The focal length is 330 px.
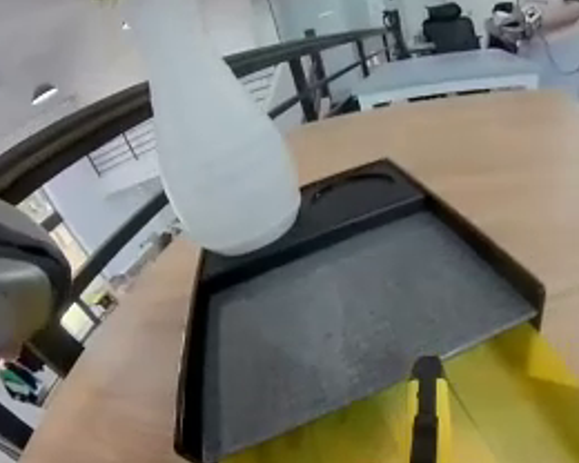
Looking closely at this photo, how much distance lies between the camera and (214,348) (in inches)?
8.97

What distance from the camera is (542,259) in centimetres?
24.5

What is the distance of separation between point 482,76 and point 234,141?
1.378 metres

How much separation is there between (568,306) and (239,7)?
630.8 cm

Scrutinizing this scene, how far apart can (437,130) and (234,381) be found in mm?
630

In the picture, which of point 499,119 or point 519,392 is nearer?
point 519,392

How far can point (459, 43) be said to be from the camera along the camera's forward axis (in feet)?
8.088

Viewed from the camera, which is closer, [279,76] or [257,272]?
[257,272]

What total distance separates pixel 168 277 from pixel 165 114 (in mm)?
304

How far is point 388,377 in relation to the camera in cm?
15.2

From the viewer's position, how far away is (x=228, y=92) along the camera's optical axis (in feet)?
0.821

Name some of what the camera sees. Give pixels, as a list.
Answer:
- utility knife [424, 461]

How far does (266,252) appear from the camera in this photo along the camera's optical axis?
0.276 metres

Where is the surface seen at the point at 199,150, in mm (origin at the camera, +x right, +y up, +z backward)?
(-63, 56, -249)

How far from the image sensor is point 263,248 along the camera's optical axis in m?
0.281

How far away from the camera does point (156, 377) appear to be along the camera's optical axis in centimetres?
32.9

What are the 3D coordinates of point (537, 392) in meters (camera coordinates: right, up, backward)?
(0.139, -0.093, -0.143)

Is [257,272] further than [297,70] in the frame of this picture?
No
